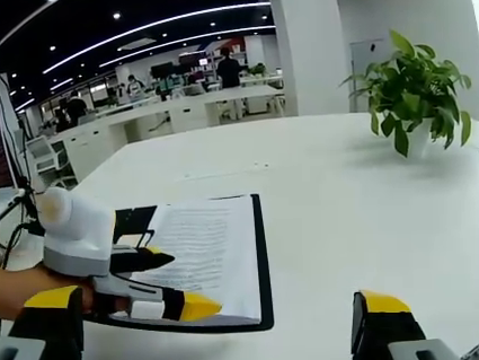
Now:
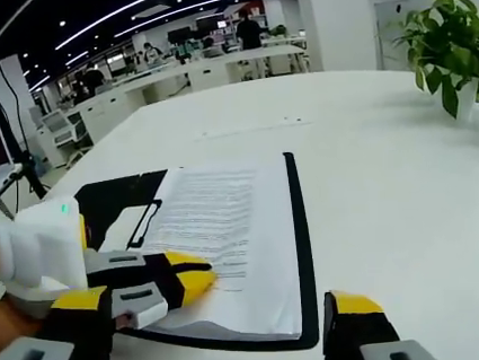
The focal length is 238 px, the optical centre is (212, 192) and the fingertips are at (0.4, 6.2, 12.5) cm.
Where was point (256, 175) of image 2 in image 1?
[229, 212]
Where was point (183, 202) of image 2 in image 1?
[171, 231]
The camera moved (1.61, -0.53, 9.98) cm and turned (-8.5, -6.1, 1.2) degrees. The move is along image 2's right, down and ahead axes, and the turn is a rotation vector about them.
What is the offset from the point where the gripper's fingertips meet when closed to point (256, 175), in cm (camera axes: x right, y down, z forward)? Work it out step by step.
In image 1: (229, 212)
Lens distortion: small
Without the rotation = (229, 212) rotated by (8.5, 6.1, -1.2) degrees = (255, 176)
Parallax in x = 255 − 256 = -1 px, too small to triangulate
Depth ≈ 35.5 cm
Right of the camera = (x − centre x) × depth / focal length = (256 − 212) × 35.5 / 238 = 6.6 cm
Down from the camera = (y − centre y) × depth / focal length = (175 − 192) × 35.5 / 238 = -2.5 cm
Offset = (right, down, depth) − fingertips = (6.6, -2.5, 35.5) − (0.4, 6.2, 12.5) = (6.2, -8.7, 23.0) cm
If I closed now, would that point be between the fingertips? no
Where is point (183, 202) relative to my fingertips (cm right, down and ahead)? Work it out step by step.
In image 1: (171, 231)
Lens distortion: small
Without the rotation = (171, 231) rotated by (8.5, 6.1, -1.2) degrees = (198, 196)
Parallax in x = 198 − 183 = 15 px
Pixels from centre = 198 − 212 = -14 px
Depth = (focal length × move right − pixels from centre × move ahead) / parallax = (238 × 1.61 − (-14) × 9.98) / 15 = (383.18 − (-139.72)) / 15 = 522.9 / 15 = 34.9 cm
Right of the camera ≈ -4.4 cm
Down from the camera ≈ 1.5 cm
Offset = (right, down, depth) − fingertips = (-4.4, 1.5, 34.9) − (0.4, 6.2, 12.5) = (-4.8, -4.7, 22.4) cm
If I closed now, would that point be between the fingertips? no
